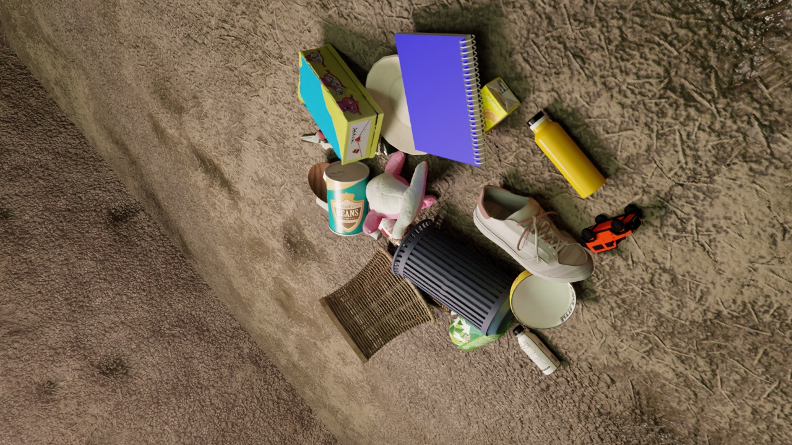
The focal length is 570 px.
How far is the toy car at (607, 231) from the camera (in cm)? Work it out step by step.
Endpoints: (587, 248), (636, 205)
Actual size ≈ 10.0 cm
Size in the image = sqrt((636 - 587)^2 + (248 - 205)^2) = 65 px
Depth = focal length * actual size / size in the image = 570 * 10.0 / 65 = 87.7 cm
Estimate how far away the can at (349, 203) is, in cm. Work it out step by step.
Endpoints: (346, 163), (345, 235)
Actual size ≈ 16.5 cm
Size in the image = sqrt((346 - 345)^2 + (235 - 163)^2) = 72 px
Depth = focal length * actual size / size in the image = 570 * 16.5 / 72 = 130.6 cm
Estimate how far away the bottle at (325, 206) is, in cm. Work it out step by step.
Endpoints: (315, 200), (379, 236)
Actual size ≈ 18.2 cm
Size in the image = sqrt((379 - 315)^2 + (236 - 200)^2) = 73 px
Depth = focal length * actual size / size in the image = 570 * 18.2 / 73 = 142.1 cm
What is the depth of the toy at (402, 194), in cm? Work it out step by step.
Endpoints: (426, 162), (365, 233)
Actual size ≈ 19.3 cm
Size in the image = sqrt((426 - 365)^2 + (233 - 162)^2) = 94 px
Depth = focal length * actual size / size in the image = 570 * 19.3 / 94 = 117.0 cm
